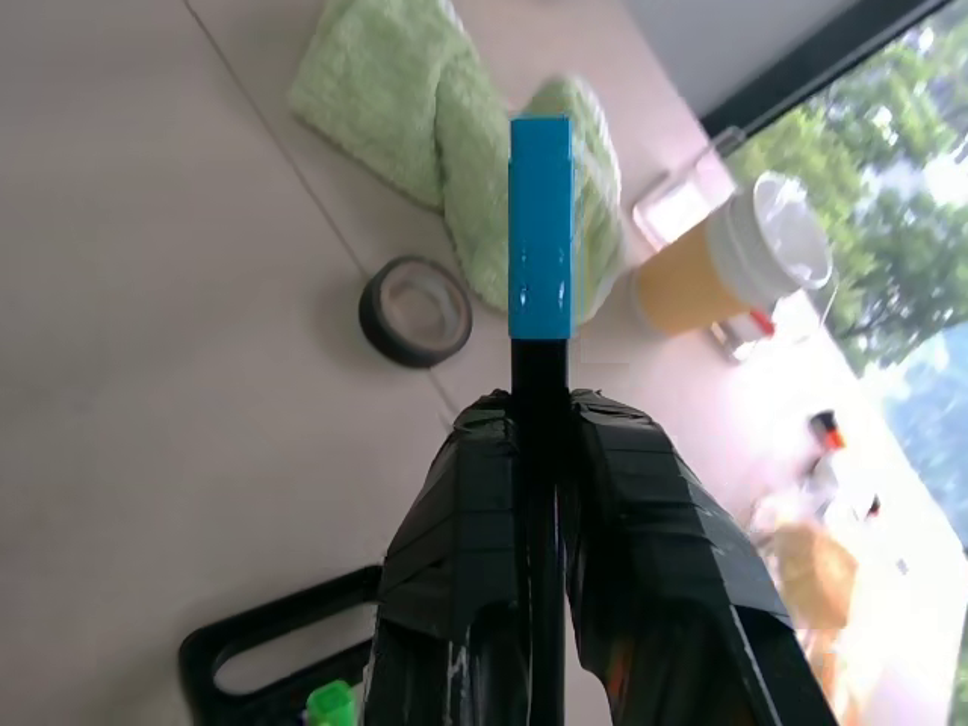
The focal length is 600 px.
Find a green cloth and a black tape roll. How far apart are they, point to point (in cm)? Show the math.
Green cloth: at (390, 83), depth ≈ 28.9 cm
Black tape roll: at (418, 339), depth ≈ 27.1 cm
Gap across the image ≈ 12.6 cm
Depth gap = 28.9 − 27.1 = 1.8 cm
Total distance = √(gap across the image² + depth gap²) = √(12.6² + 1.8²) = 12.7 cm
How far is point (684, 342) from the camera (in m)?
0.419
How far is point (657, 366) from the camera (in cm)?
39.2
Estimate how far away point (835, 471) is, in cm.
43.5
